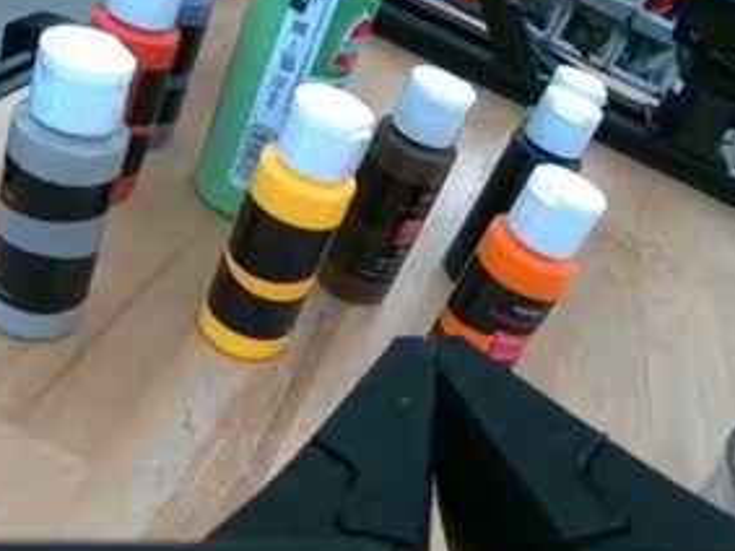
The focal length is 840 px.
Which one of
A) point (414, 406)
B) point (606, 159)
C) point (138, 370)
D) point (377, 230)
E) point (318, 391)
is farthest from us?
point (606, 159)

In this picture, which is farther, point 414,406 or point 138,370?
point 138,370

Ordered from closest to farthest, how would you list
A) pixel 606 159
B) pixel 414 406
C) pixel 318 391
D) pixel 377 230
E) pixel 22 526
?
pixel 414 406, pixel 22 526, pixel 318 391, pixel 377 230, pixel 606 159

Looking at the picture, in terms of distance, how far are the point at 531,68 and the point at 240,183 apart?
332 mm

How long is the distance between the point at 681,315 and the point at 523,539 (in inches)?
16.62

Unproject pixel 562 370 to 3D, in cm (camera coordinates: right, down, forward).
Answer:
(8.5, 4.1, 37.7)

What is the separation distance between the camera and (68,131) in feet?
0.758

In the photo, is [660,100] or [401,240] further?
[660,100]

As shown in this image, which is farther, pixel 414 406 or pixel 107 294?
pixel 107 294

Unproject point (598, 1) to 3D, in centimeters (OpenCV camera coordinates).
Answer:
(59.2, -70.3, 214.1)

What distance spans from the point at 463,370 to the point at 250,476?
0.185 metres

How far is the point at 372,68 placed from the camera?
0.569m

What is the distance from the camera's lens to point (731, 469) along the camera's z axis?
367 mm

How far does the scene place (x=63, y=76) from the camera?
8.80 inches

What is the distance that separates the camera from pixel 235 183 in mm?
357

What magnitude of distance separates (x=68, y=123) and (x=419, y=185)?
138 millimetres

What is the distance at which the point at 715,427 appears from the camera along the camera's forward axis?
38.8 centimetres

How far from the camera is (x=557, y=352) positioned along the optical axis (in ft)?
1.272

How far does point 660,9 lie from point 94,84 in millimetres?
2183

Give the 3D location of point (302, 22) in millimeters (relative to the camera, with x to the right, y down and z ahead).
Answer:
(-25, -96, 315)

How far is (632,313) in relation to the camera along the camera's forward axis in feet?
1.455

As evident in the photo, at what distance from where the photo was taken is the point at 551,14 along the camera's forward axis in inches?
85.49

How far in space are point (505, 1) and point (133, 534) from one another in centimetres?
48.2
